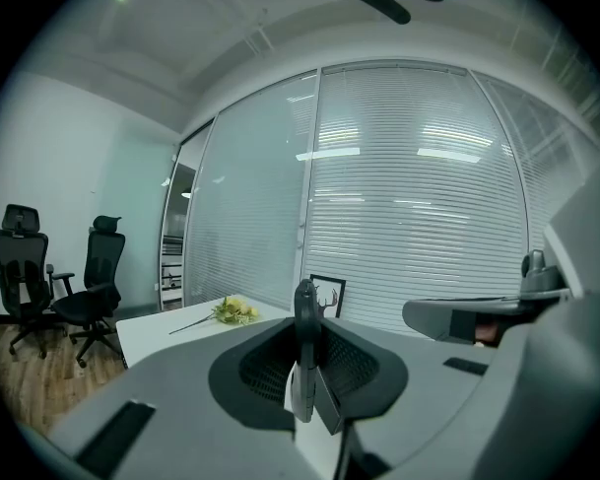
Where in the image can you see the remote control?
[303,334]

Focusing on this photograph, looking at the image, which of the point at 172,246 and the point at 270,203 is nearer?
the point at 270,203

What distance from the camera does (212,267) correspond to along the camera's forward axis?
1007 mm

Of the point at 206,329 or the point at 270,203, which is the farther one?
the point at 270,203

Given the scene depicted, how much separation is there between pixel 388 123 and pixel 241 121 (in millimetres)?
1108

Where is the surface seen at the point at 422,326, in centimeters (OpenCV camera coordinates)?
(12.4, 8.8, 11.2)

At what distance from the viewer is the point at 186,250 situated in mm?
1191

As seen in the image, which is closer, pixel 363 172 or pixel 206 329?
pixel 206 329

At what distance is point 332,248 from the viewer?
66.7 cm

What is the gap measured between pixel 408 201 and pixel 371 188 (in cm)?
16.8

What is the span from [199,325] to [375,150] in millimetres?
1072

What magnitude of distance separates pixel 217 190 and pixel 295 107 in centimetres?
81.8

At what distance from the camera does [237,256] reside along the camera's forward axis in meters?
0.90

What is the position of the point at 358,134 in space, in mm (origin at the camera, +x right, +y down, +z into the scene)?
(292, -538, 636)

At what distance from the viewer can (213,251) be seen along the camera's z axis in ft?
3.31

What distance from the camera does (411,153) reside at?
533mm

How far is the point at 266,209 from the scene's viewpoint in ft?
2.70

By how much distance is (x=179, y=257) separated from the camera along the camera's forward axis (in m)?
2.02
